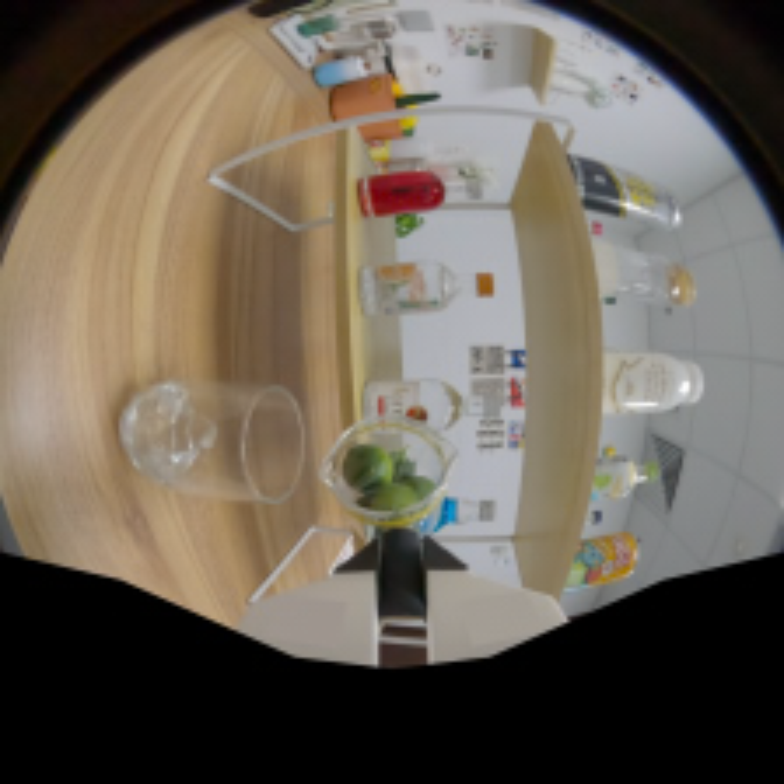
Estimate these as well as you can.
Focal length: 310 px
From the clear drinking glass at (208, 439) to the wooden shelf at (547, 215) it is 29.6cm.
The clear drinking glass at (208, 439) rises 13.6cm from the table.
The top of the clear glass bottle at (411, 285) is 25.1cm above the table.
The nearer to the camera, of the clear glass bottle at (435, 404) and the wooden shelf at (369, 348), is the clear glass bottle.
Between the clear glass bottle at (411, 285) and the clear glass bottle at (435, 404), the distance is 8.5cm.
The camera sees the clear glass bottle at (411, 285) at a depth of 20.3cm.
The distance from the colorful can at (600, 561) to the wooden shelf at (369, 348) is 29.0cm.
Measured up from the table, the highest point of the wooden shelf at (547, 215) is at 32.2cm.
